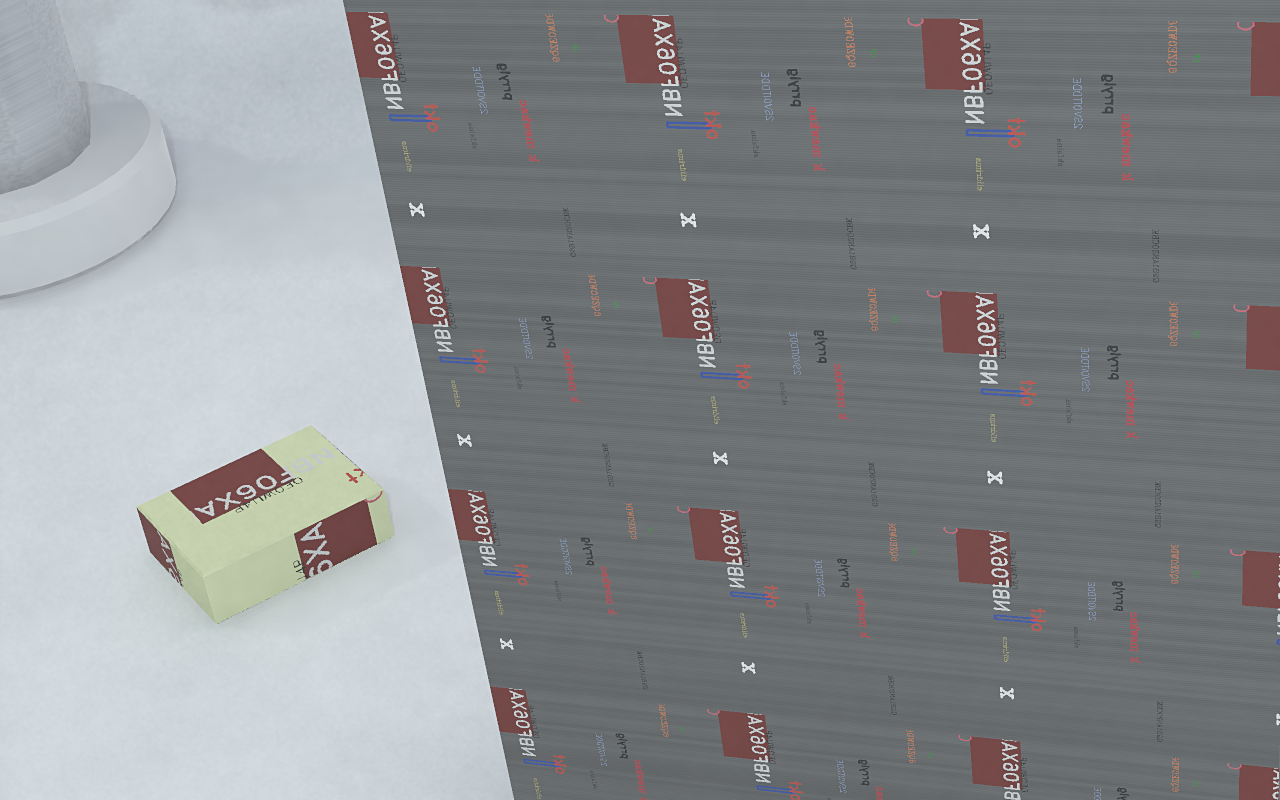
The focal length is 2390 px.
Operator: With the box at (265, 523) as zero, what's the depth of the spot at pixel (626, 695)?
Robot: around -16.5 cm
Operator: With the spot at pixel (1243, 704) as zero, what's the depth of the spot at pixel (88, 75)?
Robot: around 59.6 cm
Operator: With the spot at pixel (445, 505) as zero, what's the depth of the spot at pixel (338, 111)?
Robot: around 27.0 cm
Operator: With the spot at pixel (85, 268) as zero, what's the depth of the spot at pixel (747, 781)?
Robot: around -35.8 cm
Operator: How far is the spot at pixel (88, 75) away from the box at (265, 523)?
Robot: around 44.7 cm
